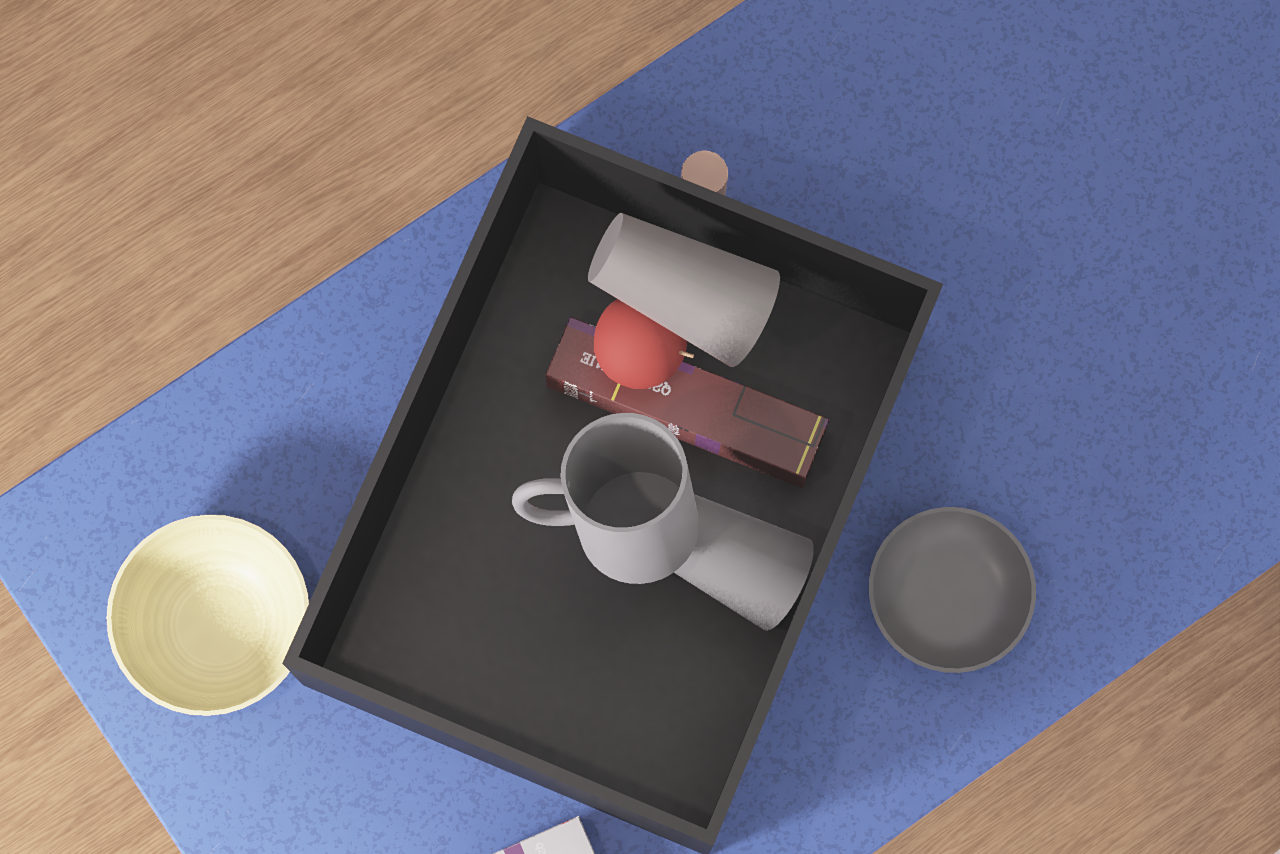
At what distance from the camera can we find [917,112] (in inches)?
77.83

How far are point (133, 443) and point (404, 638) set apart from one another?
0.24 metres

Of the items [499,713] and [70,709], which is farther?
[70,709]

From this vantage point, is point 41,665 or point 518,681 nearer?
point 518,681

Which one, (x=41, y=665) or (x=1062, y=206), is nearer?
(x=1062, y=206)

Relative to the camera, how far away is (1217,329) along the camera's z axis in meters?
1.95

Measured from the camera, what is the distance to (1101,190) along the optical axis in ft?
6.45

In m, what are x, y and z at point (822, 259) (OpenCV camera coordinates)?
(0.123, -0.113, 1.857)

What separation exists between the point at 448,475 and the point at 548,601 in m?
0.11

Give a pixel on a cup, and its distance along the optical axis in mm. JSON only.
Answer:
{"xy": [686, 286], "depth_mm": 1790}

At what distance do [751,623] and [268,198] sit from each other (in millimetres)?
966

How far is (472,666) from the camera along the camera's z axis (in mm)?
1889

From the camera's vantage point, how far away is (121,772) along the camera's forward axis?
2564 millimetres

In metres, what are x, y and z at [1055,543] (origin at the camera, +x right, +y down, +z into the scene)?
(0.288, 0.081, 1.912)

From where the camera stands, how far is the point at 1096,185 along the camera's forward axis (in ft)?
6.45

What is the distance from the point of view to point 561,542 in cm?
190.7

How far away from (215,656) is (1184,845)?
106.5 centimetres

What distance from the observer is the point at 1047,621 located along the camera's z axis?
1.90 metres
